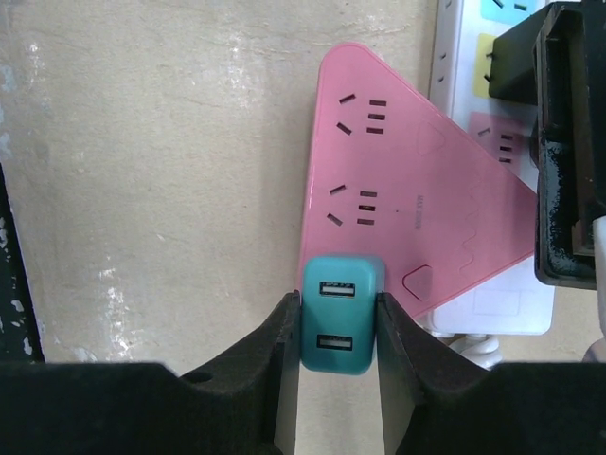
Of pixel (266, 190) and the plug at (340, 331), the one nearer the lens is the plug at (340, 331).
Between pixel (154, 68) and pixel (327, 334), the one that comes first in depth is pixel (327, 334).
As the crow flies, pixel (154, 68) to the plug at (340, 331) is 16.9 centimeters.
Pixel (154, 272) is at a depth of 22.1 centimeters.
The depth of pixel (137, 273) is 22.0 centimeters.
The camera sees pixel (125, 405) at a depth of 3.4 centimeters.
